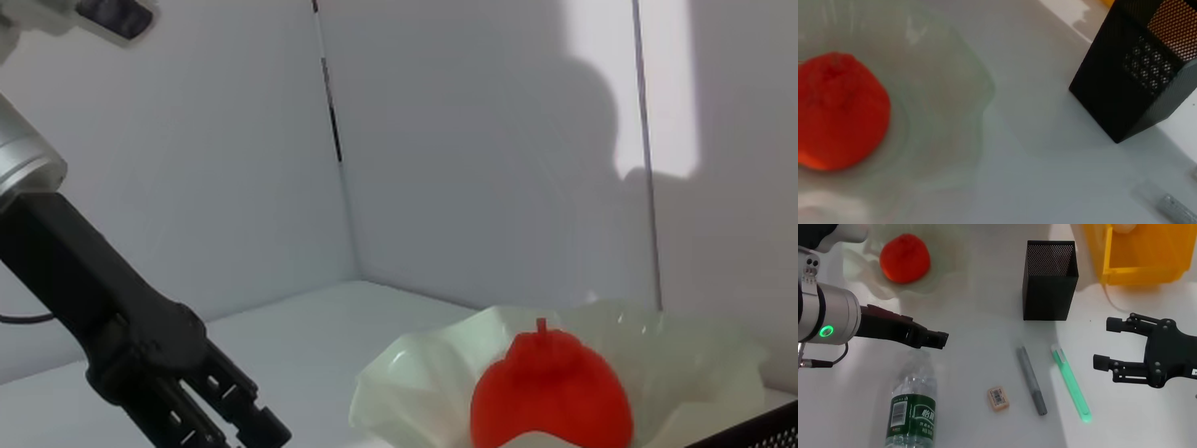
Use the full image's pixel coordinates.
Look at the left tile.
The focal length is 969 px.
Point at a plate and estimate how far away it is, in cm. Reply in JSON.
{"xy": [411, 400], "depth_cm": 58.0}
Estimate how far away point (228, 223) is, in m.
0.94
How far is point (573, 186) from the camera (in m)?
0.69
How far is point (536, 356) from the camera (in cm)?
52.7
